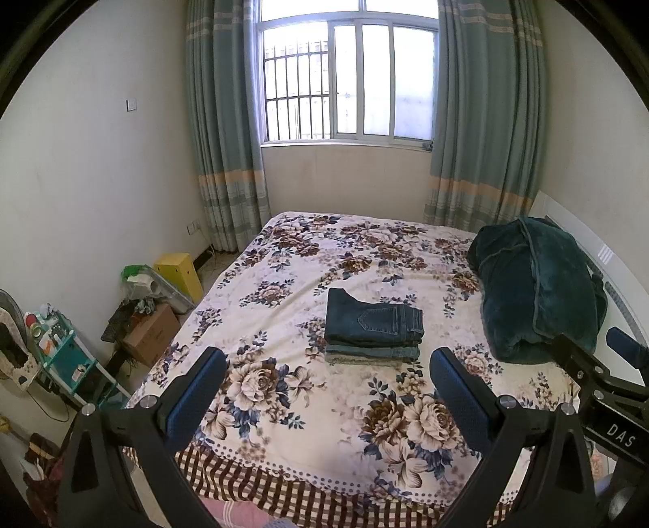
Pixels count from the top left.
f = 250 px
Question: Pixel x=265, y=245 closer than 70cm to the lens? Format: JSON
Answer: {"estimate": false}

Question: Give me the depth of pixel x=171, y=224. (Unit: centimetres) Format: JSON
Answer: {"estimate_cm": 174.0}

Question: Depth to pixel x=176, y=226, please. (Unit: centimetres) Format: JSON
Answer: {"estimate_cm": 179.8}

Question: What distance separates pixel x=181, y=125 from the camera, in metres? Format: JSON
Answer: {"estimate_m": 1.537}

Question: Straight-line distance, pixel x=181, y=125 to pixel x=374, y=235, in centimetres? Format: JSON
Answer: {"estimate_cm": 181.6}

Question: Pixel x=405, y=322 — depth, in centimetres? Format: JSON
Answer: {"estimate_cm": 76.8}

